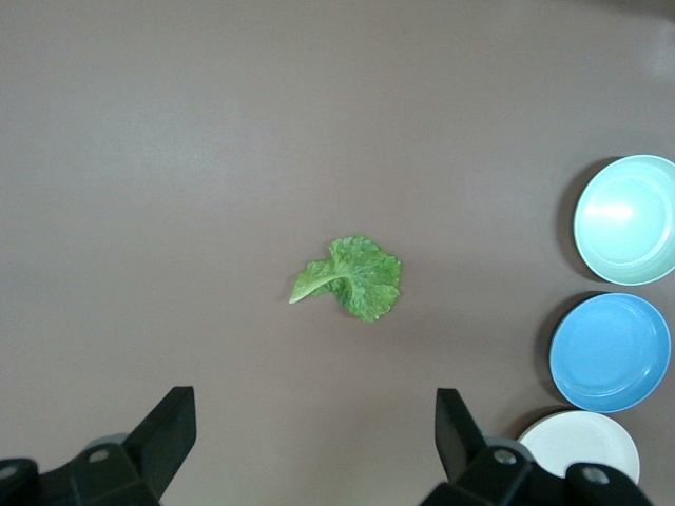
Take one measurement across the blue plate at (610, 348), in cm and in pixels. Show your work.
Actual size: about 19.7 cm
Edges: (610, 293), (610, 411)
Size in the image = 411 - 293 = 118 px
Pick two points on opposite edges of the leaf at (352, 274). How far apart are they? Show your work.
Actual size: about 14.3 cm
Edges: (307, 264), (398, 286)
Size in the image = sqrt((398 - 307)^2 + (286 - 264)^2) = 94 px
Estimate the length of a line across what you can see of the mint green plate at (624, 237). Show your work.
Actual size: about 19.5 cm
Edges: (624, 157), (624, 285)
Size in the image = 285 - 157 = 128 px
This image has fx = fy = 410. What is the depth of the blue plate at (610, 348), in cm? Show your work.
Distance from the camera = focal length * actual size / size in the image = 410 * 19.7 / 118 = 68.4 cm
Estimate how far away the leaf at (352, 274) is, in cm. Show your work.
Distance from the camera = focal length * actual size / size in the image = 410 * 14.3 / 94 = 62.4 cm
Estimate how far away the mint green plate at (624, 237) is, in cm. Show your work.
Distance from the camera = focal length * actual size / size in the image = 410 * 19.5 / 128 = 62.5 cm
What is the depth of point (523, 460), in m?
0.104
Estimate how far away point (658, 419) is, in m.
0.688
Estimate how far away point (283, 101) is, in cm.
58.7
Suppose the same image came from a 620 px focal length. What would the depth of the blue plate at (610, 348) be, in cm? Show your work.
Distance from the camera = focal length * actual size / size in the image = 620 * 19.7 / 118 = 103.5 cm
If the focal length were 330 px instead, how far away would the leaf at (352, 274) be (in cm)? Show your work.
Distance from the camera = focal length * actual size / size in the image = 330 * 14.3 / 94 = 50.2 cm
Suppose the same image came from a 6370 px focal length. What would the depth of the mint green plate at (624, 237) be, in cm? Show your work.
Distance from the camera = focal length * actual size / size in the image = 6370 * 19.5 / 128 = 970.4 cm
